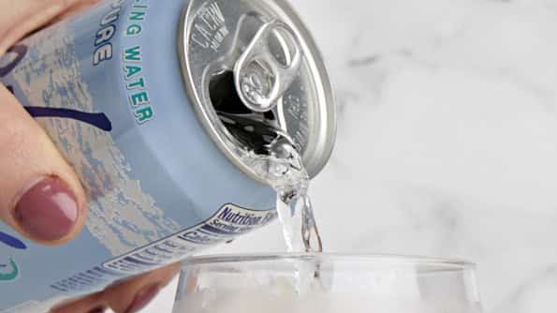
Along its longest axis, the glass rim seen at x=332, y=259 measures 71 mm.
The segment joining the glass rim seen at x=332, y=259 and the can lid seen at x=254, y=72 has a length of 87 mm.
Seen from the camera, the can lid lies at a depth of 594 mm.
